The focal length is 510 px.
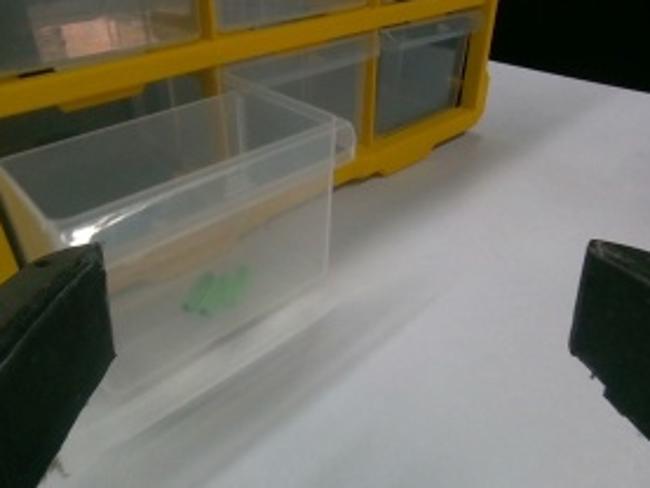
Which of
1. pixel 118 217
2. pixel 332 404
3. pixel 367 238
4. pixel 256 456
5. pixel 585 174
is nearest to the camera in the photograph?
pixel 118 217

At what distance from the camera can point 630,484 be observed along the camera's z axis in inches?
7.50

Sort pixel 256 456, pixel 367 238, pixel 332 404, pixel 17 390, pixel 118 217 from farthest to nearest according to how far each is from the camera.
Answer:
pixel 367 238 → pixel 332 404 → pixel 256 456 → pixel 118 217 → pixel 17 390

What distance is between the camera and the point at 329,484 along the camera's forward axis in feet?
0.602

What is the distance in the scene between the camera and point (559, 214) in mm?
343

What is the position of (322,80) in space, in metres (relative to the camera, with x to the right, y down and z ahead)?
(-0.002, -0.103, 0.317)

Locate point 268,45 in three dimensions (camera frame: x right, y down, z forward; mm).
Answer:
(-31, -107, 269)

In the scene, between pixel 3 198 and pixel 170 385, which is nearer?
pixel 3 198

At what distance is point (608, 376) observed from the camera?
0.089 m

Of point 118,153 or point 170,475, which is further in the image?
point 118,153

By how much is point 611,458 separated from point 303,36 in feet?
0.803

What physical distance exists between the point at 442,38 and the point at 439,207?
0.123 meters

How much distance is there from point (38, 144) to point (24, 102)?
24mm

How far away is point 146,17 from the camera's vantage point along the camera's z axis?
225 millimetres

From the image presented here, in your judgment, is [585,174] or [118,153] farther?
[585,174]

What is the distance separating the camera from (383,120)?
14.80 inches

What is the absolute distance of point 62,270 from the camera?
0.248 ft

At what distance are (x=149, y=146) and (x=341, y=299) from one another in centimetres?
12.1

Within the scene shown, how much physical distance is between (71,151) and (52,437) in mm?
160

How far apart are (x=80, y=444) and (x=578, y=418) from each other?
7.72 inches

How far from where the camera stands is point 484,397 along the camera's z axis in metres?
0.219

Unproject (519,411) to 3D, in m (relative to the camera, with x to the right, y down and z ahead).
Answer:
(0.079, 0.068, 0.214)

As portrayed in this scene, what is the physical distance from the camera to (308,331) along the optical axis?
9.65 inches
